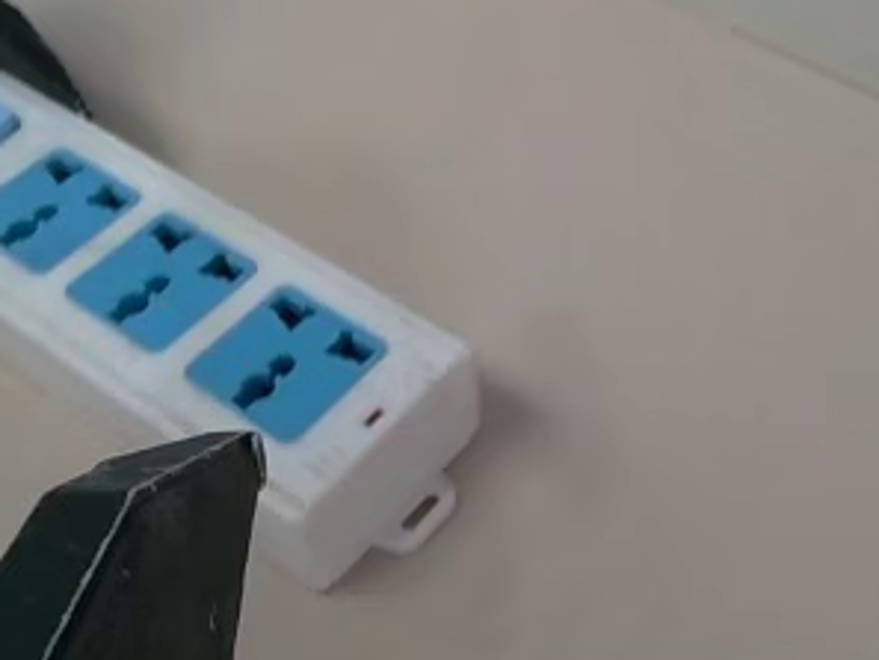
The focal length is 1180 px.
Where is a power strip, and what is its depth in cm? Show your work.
Pixel: (84, 258)
Opposite edges: (98, 399), (236, 210)
Span in pixels = sqrt((236 - 98)^2 + (399 - 210)^2) = 234 px
Real span: about 5.5 cm
Distance = focal length * real span / span in pixels = 1180 * 5.5 / 234 = 27.7 cm
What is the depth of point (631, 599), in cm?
25.1
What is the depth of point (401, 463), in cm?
24.6
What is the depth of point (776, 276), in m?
0.312
